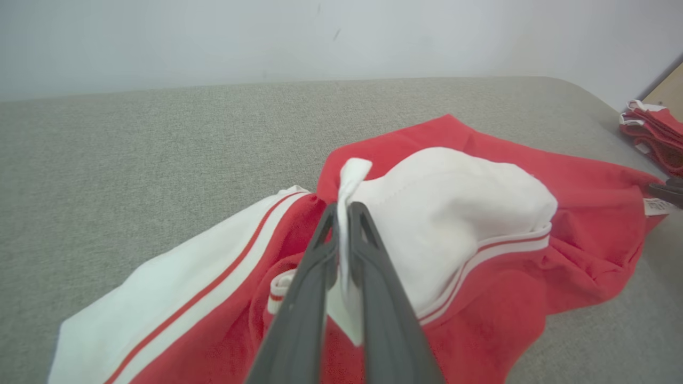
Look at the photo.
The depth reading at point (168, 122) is 224 mm.
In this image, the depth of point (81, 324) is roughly 115 mm.
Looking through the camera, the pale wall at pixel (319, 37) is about 419 mm away.
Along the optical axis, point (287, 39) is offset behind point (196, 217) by 241 mm.
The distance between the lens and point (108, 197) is 166 mm.
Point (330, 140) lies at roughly 234 mm from the camera.
